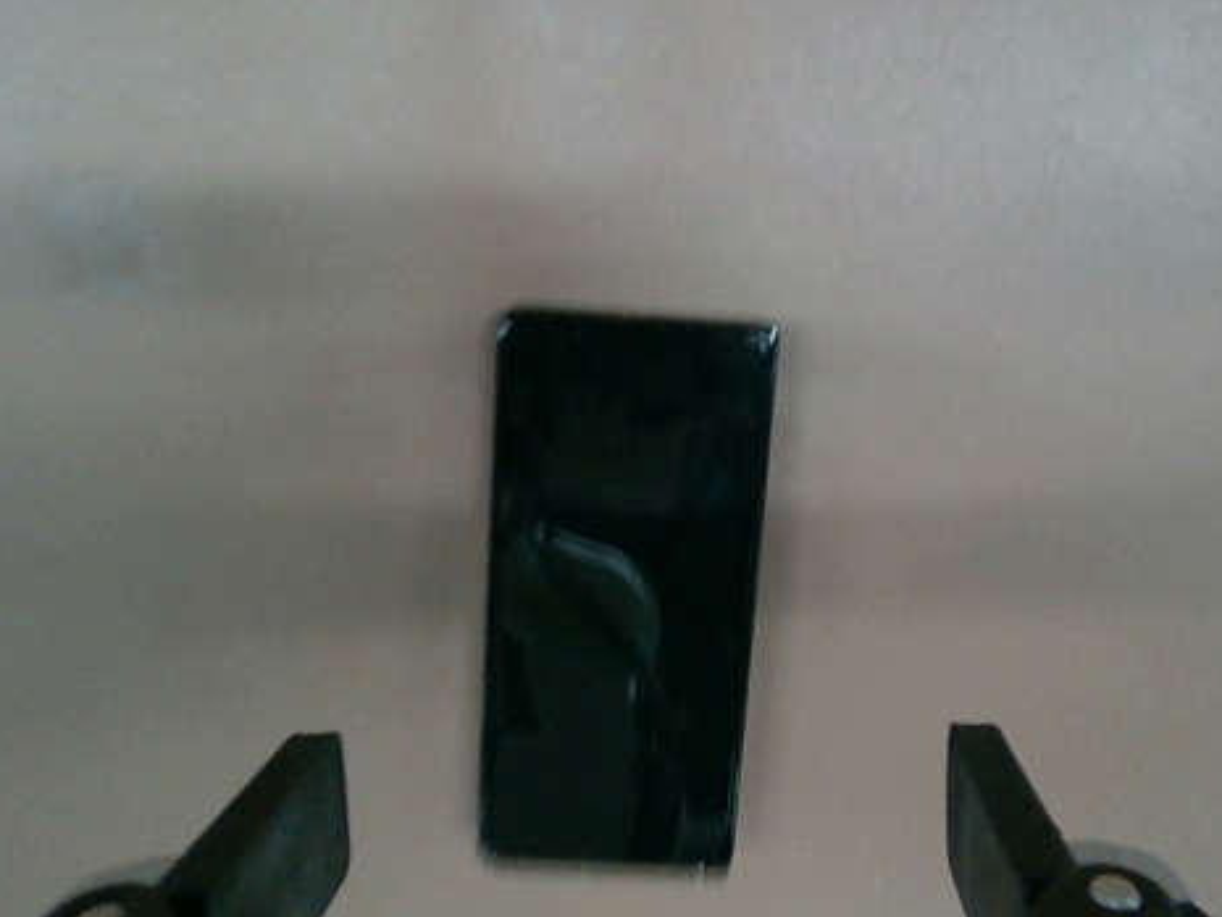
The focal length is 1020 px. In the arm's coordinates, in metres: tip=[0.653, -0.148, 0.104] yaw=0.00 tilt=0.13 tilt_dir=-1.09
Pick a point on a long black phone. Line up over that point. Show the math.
Long black phone: at (626, 587)
Going straight down, the gripper lands at: (651, 518)
Error right in the image ≈ -0.008 m
Error up in the image ≈ -0.019 m
Image right, in the arm's axes = (cos(yaw), sin(yaw)) = (cos(0.00), sin(0.00)) = (1.000, 0.000)
Image up, in the arm's axes = (-sin(yaw), cos(yaw)) = (0.000, 1.000)
Move = error right * image right + error up * image up = -0.008 * (1.000, 0.000) + (-0.019) * (0.000, 1.000) = (-0.008, -0.019) m
Goal = tip + move = (0.653, -0.148) + (-0.008, -0.019) = (0.645, -0.167) m
Distance to move = sqrt((-0.008)^2 + (-0.019)^2) = 0.021 m
Lined up already (within 0.02 m)? 0.021 >= 0.02, so no
